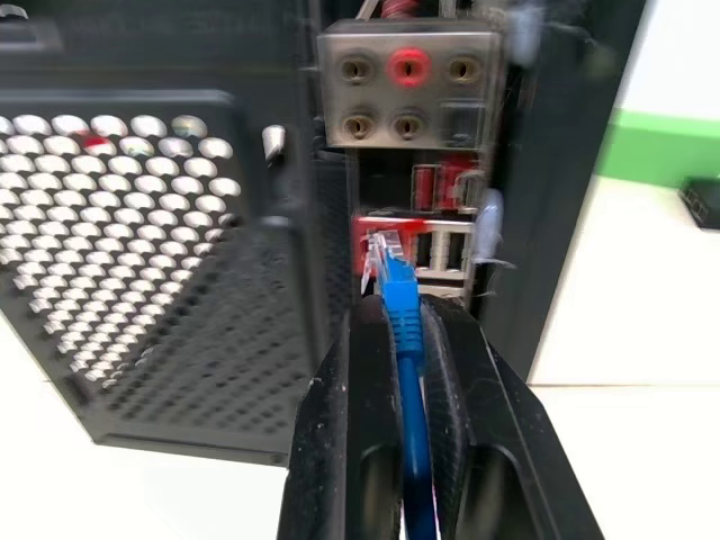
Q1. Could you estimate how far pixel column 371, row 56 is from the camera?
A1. 9.8 centimeters.

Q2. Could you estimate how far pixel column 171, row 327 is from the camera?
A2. 15.7 centimeters.

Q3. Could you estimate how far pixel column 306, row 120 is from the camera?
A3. 10.8 centimeters.

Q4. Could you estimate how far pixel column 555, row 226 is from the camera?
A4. 11.4 centimeters.

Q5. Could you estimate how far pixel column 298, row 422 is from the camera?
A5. 6.4 centimeters.

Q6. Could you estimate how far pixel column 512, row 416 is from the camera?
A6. 6.2 centimeters.

